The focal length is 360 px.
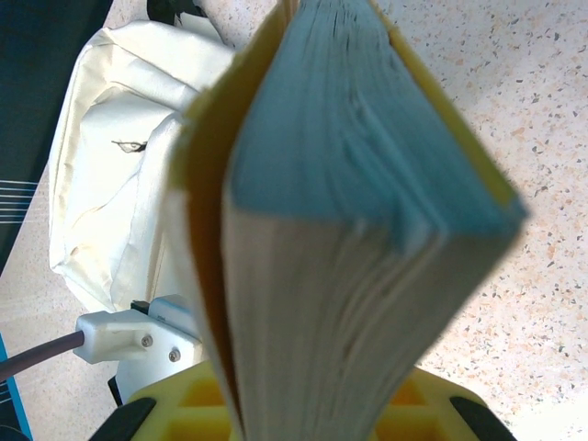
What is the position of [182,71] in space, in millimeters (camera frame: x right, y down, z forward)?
(-111, -150, 351)

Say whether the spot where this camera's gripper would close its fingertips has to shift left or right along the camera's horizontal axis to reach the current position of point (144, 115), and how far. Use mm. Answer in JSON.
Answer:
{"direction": "left", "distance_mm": 152}

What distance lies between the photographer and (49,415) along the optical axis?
2.149 ft

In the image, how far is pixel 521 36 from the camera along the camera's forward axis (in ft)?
0.72

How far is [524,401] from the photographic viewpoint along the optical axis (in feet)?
0.74

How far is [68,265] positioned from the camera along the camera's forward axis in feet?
1.46

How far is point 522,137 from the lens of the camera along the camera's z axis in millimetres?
221

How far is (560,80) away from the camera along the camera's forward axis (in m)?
0.21

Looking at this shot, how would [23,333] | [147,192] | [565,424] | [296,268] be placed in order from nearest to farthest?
[296,268]
[565,424]
[147,192]
[23,333]

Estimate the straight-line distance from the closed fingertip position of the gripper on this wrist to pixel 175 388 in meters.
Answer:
0.04

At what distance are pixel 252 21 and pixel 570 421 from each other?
1.290ft

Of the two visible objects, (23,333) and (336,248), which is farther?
(23,333)

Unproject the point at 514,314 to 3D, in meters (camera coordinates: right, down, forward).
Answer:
(0.140, 0.058, 0.228)

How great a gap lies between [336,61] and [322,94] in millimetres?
10

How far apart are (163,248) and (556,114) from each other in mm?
323

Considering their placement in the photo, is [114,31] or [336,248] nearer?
[336,248]

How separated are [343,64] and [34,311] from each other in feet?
2.65

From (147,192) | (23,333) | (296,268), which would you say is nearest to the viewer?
(296,268)

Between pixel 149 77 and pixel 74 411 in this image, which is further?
pixel 74 411

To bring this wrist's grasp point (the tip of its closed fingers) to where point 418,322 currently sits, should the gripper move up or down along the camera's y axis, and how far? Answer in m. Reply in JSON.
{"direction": "up", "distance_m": 0.020}

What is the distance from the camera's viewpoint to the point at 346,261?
0.05m

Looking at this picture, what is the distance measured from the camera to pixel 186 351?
17.3cm

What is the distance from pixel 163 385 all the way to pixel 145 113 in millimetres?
346

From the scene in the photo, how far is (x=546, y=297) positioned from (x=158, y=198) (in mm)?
308

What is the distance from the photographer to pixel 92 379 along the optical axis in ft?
1.82

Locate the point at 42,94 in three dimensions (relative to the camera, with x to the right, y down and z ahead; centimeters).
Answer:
(-38.5, -19.8, 54.2)

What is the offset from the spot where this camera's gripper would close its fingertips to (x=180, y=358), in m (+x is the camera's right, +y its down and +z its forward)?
(-0.058, 0.032, 0.084)
